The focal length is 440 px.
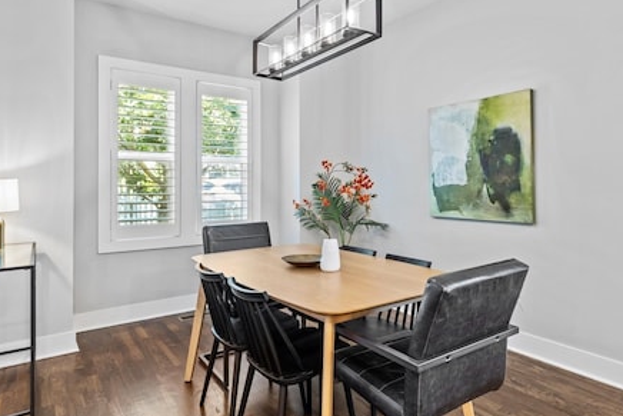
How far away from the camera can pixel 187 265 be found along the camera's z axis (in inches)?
185

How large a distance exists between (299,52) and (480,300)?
1781 mm

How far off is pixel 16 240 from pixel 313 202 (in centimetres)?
268

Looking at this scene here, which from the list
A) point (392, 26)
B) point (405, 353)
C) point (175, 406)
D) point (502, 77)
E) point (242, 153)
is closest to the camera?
point (405, 353)

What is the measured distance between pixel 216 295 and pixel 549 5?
2943 millimetres

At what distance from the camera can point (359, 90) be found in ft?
15.0

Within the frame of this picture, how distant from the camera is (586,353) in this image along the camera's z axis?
284 cm

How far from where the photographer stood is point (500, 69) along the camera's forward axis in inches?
127

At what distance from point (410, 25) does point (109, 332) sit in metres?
3.90

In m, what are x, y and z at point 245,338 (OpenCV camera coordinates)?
(-0.32, 0.63, 2.23)

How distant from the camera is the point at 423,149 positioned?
3923 millimetres

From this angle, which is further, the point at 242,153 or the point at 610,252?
the point at 242,153

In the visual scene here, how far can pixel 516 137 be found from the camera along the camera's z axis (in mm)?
3120

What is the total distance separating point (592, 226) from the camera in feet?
9.06

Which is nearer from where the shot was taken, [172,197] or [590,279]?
[590,279]

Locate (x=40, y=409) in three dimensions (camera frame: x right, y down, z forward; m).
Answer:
(-1.52, 1.14, 2.71)

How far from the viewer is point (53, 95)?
11.5 ft

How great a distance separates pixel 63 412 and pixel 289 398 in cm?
126

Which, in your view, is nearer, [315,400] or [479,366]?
[479,366]

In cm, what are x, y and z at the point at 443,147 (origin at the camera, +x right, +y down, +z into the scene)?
(116, -53, 368)

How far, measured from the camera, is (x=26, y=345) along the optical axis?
3454 millimetres

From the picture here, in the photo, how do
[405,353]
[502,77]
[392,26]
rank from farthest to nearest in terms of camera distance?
[392,26]
[502,77]
[405,353]

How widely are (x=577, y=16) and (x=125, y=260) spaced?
14.1 feet
